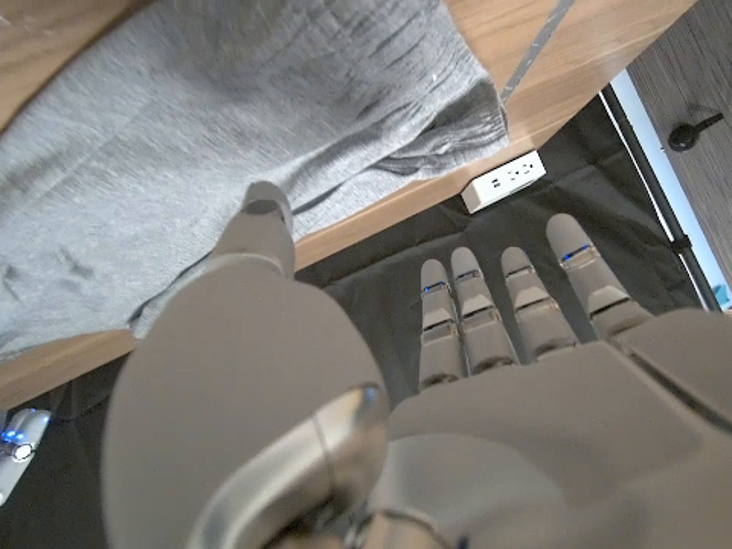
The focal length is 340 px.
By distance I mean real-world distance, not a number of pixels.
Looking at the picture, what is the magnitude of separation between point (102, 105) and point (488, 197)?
58.0cm

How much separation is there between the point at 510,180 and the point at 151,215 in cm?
57.2

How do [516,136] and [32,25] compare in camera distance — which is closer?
[32,25]

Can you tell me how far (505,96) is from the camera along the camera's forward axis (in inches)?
13.56

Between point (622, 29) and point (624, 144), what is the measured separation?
45.4 cm

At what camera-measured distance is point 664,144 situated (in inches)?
46.54

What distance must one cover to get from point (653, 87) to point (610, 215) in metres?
0.906

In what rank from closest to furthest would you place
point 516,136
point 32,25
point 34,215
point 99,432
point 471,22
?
point 32,25 → point 34,215 → point 471,22 → point 516,136 → point 99,432

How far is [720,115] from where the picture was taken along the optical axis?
1.043 m

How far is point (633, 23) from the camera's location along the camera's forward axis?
31.3cm

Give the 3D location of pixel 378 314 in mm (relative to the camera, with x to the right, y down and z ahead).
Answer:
(28, 73, 653)

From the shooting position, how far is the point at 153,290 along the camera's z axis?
373 millimetres

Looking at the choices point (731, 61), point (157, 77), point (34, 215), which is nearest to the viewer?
point (157, 77)

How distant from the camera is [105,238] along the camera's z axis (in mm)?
236

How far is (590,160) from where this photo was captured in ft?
2.204

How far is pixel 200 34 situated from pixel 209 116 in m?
0.038

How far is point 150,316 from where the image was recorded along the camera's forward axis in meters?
0.419

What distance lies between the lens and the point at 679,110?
1.127m

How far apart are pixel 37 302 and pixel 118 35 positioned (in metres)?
0.228

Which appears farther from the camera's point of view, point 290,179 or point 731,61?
point 731,61

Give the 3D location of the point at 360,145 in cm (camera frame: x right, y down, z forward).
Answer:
(-0.3, -8.1, 23.8)

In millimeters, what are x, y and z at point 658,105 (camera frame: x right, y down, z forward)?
(1068, -565, 1168)
